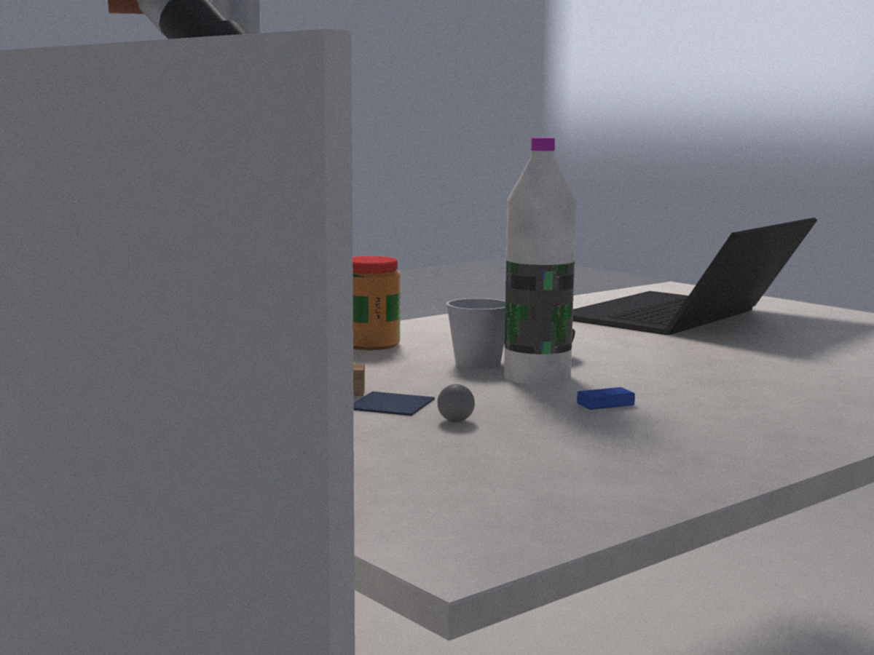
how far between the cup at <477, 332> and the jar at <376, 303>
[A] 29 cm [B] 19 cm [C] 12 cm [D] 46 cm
B
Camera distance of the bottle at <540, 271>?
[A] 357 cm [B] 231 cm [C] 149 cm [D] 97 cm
C
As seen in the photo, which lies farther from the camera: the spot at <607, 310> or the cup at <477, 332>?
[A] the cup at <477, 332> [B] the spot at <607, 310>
B
